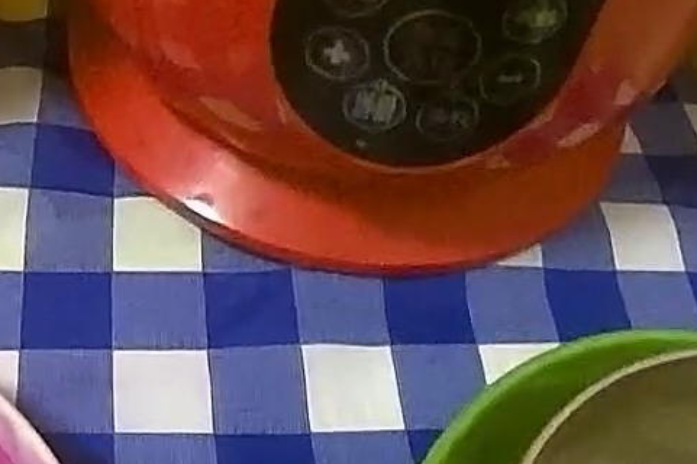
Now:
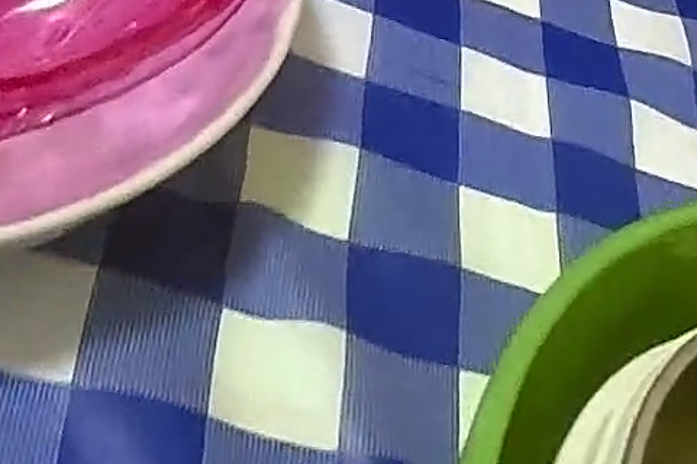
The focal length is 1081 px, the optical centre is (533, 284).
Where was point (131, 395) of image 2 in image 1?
out of view
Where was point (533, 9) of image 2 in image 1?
[395, 419]
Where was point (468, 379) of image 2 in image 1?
out of view
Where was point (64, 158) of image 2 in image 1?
out of view
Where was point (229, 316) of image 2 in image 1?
out of view
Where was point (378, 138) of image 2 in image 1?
out of view
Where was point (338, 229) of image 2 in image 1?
out of view
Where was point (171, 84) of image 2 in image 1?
out of view
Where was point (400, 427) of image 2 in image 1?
out of view
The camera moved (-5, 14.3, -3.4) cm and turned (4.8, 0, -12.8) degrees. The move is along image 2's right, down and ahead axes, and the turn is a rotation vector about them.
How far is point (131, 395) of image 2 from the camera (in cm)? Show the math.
Match in image 1: out of view, so can't triangulate
Depth ~ 19.6 cm
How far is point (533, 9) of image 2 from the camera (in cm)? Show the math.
Match in image 1: (395, 419)
Lens distortion: small
Without the rotation = (395, 419) rotated by (-4.8, 0, 12.8) degrees = (356, 477)
Disparity in y = 477 - 9 = 468 px
Pixels from centre = 477 - 284 = 193 px
Depth = (focal length * move down - pixels from centre * move ahead) / disparity = (1081 * 14.3 - 193 * (-3.4)) / 468 = (15458.3 - (-656.2)) / 468 = 16114.5 / 468 = 34.4 cm
